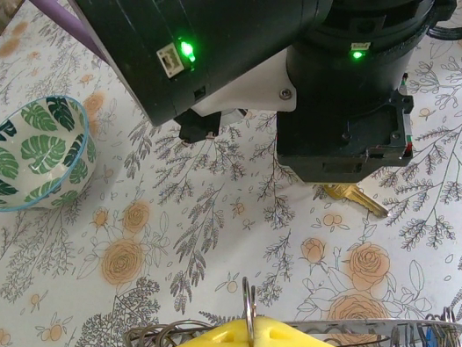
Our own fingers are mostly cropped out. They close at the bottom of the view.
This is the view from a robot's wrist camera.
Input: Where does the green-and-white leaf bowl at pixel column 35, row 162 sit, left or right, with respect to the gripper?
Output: Left, no doubt.
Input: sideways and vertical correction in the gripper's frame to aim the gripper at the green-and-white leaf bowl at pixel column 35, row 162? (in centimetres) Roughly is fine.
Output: Move 22 centimetres left and 4 centimetres down.
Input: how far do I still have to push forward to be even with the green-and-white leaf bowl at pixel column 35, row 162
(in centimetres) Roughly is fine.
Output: 27 centimetres forward.
